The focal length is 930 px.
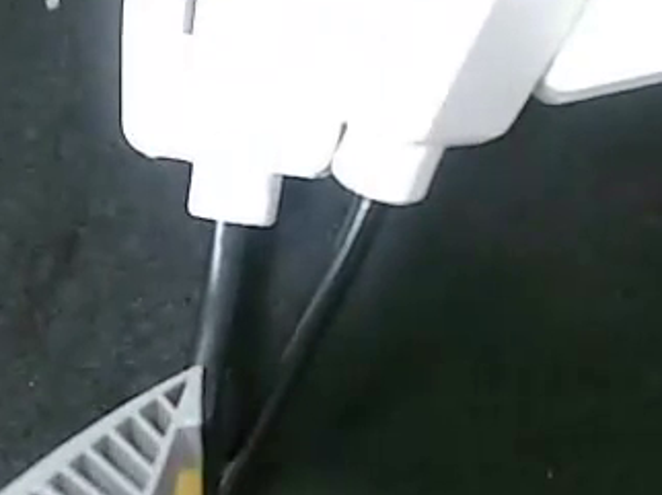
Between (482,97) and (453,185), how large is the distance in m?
0.03

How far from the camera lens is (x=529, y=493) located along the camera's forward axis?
0.436 feet

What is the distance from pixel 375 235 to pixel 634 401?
0.04 metres

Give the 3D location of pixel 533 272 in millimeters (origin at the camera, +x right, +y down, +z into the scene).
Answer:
(28, 3, 131)

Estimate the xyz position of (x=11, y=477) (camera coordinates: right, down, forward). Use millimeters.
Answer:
(-48, 35, 139)

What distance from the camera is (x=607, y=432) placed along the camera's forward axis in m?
0.13

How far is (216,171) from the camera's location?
11.3 centimetres

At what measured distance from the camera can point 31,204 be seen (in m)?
0.14

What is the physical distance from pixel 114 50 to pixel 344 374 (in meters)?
0.06

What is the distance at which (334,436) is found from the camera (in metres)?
0.13

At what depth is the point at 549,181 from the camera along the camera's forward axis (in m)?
0.13

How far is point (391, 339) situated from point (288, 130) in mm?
40

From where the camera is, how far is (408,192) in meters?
0.10

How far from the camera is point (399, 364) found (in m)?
0.13

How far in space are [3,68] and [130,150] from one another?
0.074ft

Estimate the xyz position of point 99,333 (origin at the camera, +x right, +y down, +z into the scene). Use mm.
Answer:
(-34, 13, 136)

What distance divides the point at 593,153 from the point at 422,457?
0.158 ft

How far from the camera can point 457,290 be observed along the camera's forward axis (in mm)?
132
